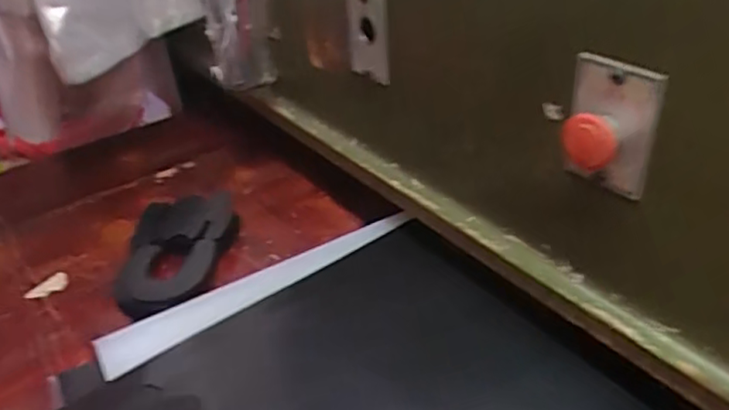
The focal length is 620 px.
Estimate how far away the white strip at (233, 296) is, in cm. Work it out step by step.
Opposite edges: (99, 364), (404, 212)
Actual size ≈ 35.2 cm
Apparent size = √((404 - 99)² + (364 - 212)²) = 341 px
Depth = focal length · actual size / apparent size = 620 · 35.2 / 341 = 64.0 cm
